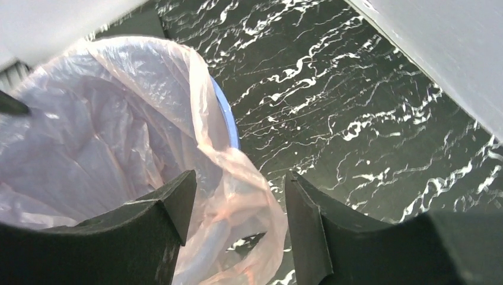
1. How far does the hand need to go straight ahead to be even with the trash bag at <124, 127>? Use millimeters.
157 mm.
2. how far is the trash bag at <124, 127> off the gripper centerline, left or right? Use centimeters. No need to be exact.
Left: 16 cm.
